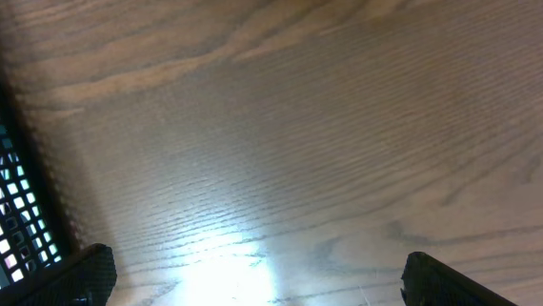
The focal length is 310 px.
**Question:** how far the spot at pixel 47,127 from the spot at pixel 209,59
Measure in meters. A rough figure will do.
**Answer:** The distance is about 0.16 meters.

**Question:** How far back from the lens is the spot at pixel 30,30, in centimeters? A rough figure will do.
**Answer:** About 25 centimeters from the camera.

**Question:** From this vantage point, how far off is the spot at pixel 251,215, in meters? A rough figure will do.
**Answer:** Its depth is about 0.29 meters.

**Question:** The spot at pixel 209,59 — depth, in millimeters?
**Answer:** The spot at pixel 209,59 sits about 264 millimeters away.

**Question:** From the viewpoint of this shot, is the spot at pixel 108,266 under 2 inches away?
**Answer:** No

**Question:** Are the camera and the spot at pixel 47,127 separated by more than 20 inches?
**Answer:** No

